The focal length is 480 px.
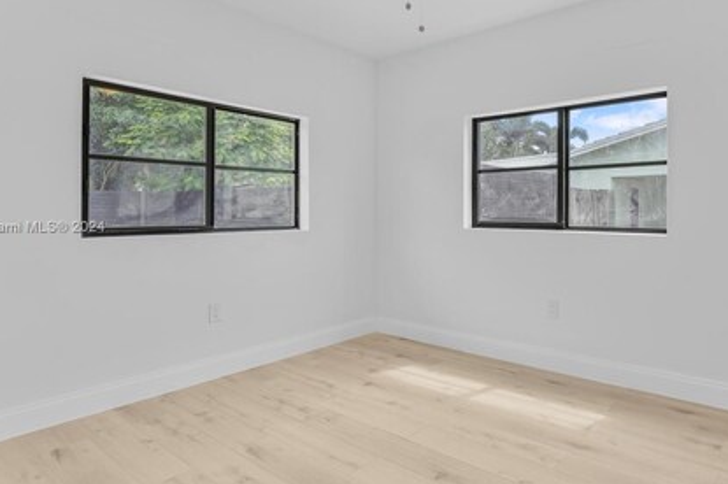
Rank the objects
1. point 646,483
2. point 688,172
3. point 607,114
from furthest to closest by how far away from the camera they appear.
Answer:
point 607,114 > point 688,172 > point 646,483

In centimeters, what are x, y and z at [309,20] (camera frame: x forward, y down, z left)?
(371, -170, 38)

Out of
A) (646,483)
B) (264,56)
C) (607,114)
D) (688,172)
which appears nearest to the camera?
(646,483)

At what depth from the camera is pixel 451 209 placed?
4.01 m

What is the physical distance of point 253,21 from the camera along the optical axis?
3.69m

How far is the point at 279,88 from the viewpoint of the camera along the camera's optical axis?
388 cm

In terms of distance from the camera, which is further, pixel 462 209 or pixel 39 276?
pixel 462 209

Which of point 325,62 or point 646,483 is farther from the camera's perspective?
point 325,62

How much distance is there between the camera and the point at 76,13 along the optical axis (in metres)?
2.97

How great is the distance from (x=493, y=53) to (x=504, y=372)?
8.09 ft

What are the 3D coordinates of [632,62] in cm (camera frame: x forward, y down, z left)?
(285, -118, -176)

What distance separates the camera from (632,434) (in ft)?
7.68

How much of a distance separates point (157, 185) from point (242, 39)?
1225mm

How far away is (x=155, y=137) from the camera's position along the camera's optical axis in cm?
338

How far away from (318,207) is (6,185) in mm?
2008

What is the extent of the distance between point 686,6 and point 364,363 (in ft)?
10.7

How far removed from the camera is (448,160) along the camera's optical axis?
4.03m

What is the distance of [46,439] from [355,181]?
2762 millimetres

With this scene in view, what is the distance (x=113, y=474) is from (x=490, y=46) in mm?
3579

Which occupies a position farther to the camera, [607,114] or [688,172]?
[607,114]

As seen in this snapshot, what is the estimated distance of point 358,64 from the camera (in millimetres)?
4444

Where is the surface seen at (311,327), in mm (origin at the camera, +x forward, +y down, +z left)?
(4175, 709, 402)

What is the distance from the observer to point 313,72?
13.4ft
